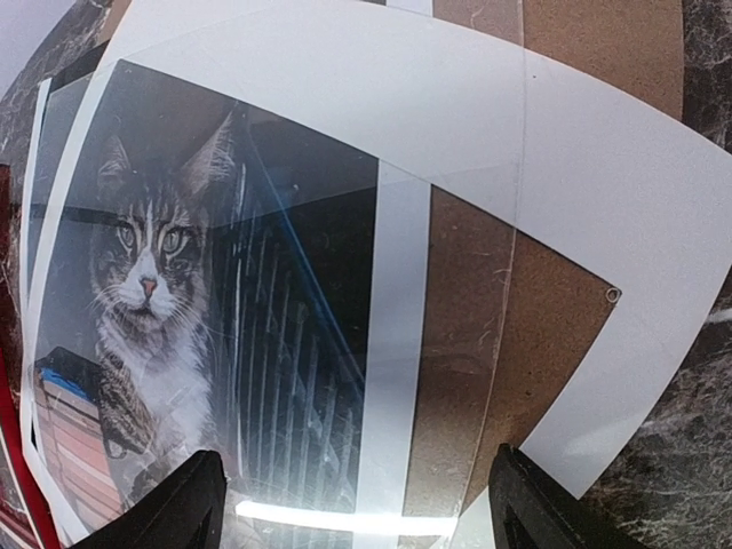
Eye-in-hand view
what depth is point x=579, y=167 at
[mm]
91 mm.
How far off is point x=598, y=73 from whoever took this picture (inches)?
3.4 in.
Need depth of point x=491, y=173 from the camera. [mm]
101 mm.
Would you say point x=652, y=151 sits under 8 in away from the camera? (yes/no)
Yes.
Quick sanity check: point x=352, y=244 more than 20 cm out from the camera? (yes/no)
No.
